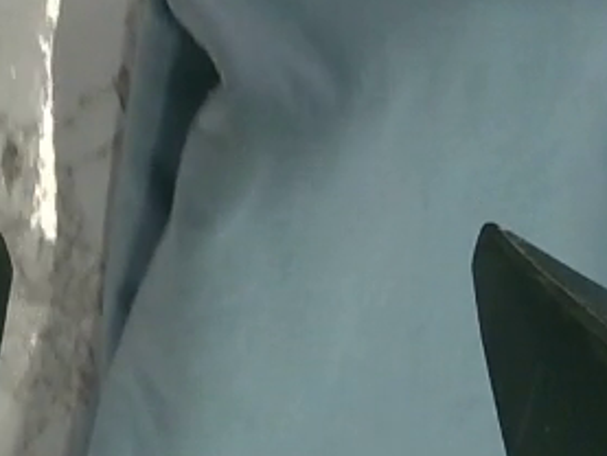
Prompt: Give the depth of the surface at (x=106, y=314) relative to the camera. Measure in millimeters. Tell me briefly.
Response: Maybe 195 mm.

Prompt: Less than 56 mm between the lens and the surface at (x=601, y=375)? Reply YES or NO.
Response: NO.

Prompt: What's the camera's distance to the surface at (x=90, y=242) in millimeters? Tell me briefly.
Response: Approximately 202 mm.

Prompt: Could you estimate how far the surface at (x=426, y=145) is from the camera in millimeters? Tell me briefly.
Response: Roughly 182 mm from the viewpoint.

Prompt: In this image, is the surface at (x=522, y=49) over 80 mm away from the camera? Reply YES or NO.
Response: YES.

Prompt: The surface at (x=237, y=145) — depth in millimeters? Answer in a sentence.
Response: It's about 153 mm away.

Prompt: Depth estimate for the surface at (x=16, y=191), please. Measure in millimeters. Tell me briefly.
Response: Somewhere near 184 mm.

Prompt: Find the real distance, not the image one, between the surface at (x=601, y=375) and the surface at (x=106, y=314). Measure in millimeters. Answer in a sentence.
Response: That's roughly 124 mm.

